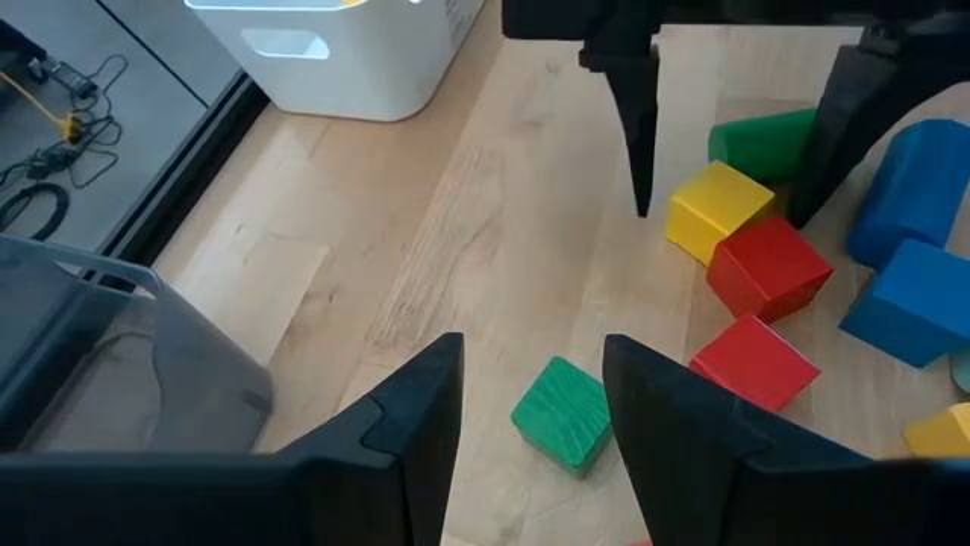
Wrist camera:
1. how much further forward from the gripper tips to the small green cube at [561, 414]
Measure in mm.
49 mm from the fingertips.
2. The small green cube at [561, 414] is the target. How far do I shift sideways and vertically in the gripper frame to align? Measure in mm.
Move 15 mm right and 48 mm down.
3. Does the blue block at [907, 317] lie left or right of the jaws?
The blue block at [907, 317]? right.
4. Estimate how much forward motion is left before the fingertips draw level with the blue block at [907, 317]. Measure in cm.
5.8 cm along the approach axis.
